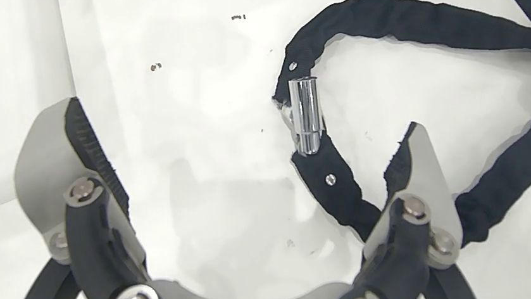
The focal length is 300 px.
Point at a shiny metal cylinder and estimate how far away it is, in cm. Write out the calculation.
Location: (306, 116)
Opposite edges: (300, 78), (312, 154)
Size in the image = sqrt((312 - 300)**2 + (154 - 78)**2) = 77 px
True size ~ 4.8 cm
Depth = focal length * true size / size in the image = 300 * 4.8 / 77 = 18.7 cm
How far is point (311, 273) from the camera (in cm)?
19.5
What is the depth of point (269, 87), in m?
0.234
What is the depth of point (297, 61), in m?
0.217
